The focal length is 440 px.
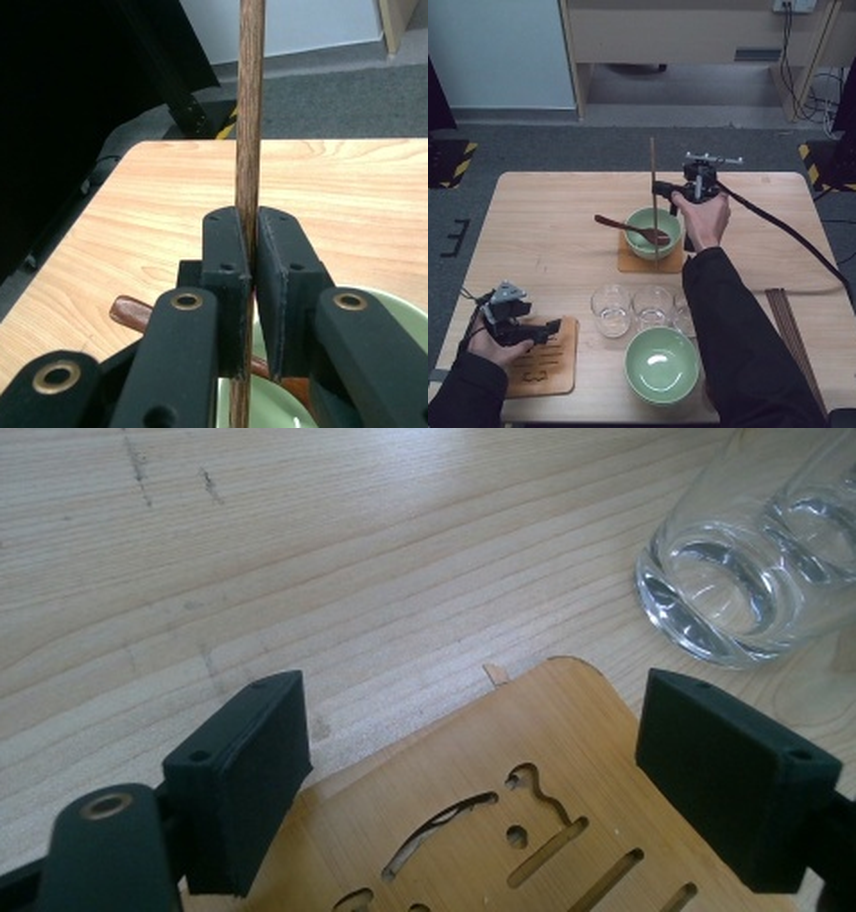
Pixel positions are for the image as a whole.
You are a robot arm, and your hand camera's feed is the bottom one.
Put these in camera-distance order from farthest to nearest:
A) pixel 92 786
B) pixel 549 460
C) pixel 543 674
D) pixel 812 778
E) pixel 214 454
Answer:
1. pixel 549 460
2. pixel 214 454
3. pixel 543 674
4. pixel 92 786
5. pixel 812 778

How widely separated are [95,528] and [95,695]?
0.06 m

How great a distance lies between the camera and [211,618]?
135 mm

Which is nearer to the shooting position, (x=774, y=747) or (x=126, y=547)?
(x=774, y=747)

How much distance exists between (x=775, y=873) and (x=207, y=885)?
8.7 cm

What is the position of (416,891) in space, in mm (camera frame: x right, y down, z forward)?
(-3, 53, 105)

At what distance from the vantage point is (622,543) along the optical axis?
18.3 centimetres

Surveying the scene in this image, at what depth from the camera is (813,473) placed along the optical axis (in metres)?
0.18

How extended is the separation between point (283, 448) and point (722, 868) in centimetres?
20.4

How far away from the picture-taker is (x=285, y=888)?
101 mm

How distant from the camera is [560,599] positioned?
16.3 centimetres

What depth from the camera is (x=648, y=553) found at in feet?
0.56

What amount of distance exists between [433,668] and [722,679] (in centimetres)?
10.9

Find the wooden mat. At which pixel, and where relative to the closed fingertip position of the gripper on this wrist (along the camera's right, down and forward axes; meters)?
(564, 761), offset (0.029, 0.019, 0.012)

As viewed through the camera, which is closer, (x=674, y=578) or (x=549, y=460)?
(x=674, y=578)

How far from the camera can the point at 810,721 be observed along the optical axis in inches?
6.29

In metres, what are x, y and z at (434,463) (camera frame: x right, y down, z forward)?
(0.002, -0.087, 0.184)

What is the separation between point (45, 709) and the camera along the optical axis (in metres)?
0.12
